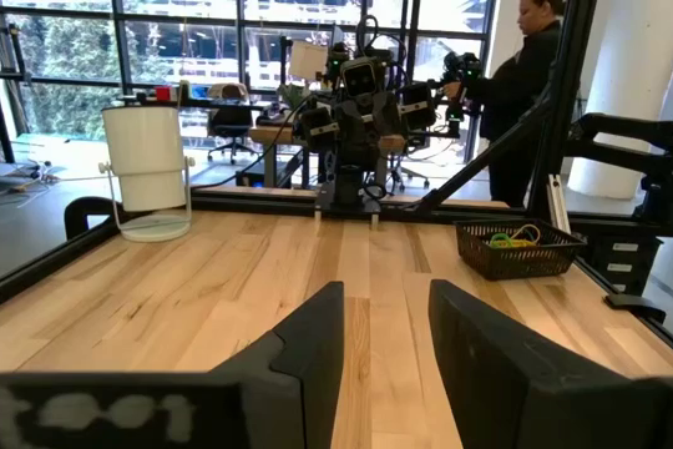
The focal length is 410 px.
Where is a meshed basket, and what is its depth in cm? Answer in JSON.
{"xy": [539, 261], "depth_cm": 56.1}
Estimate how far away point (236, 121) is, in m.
4.124
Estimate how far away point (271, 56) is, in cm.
404.7
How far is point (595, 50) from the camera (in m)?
3.780
